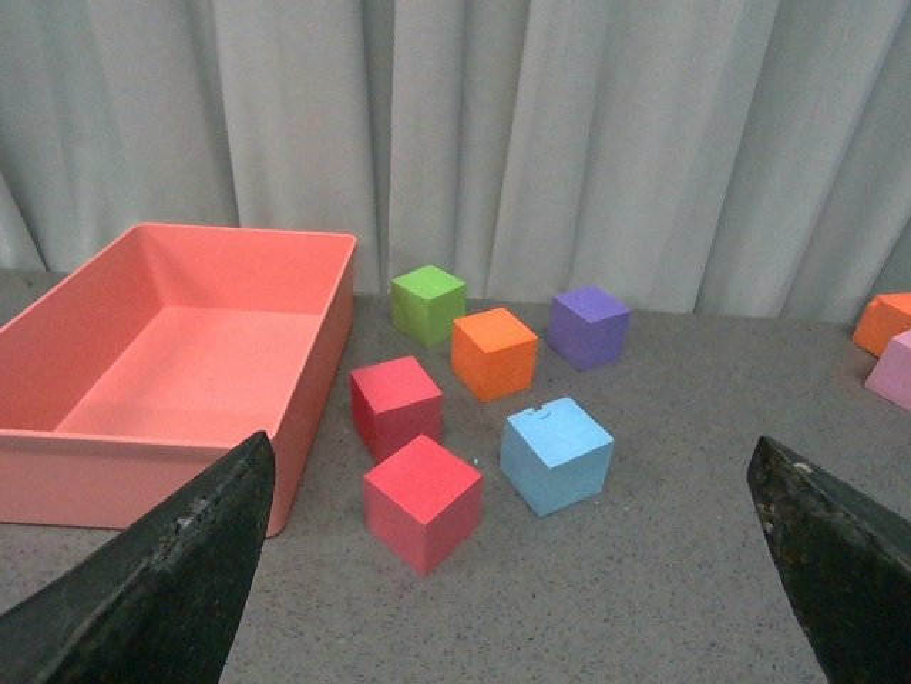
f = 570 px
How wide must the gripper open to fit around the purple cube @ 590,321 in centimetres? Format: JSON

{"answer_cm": 8.2}

